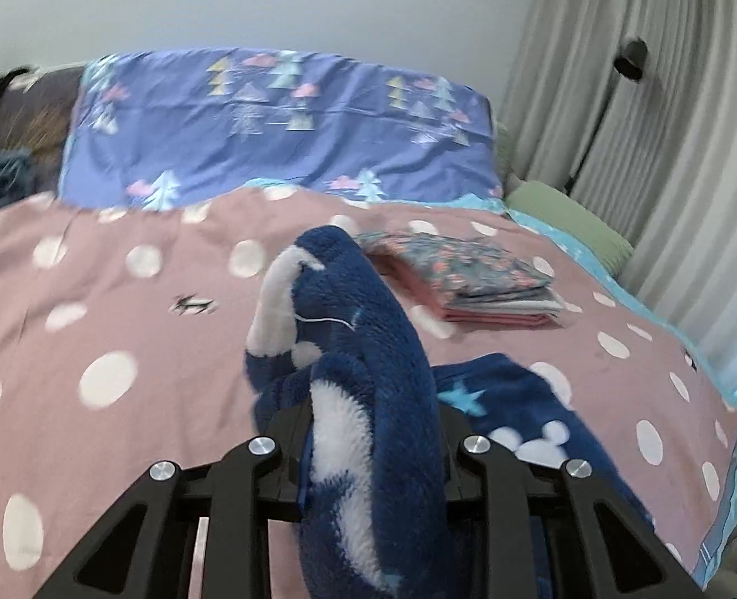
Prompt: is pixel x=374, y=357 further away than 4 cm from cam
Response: yes

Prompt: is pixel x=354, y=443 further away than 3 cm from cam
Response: yes

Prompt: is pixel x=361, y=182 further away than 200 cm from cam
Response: no

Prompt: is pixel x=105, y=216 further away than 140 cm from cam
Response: no

